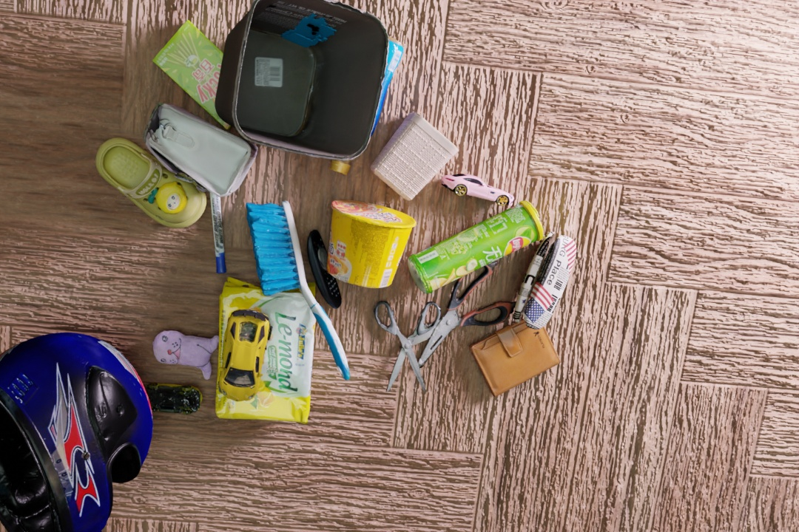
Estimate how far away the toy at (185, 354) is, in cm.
113.5
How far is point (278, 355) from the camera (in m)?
1.093
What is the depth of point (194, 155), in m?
0.954
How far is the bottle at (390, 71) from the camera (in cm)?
106.9
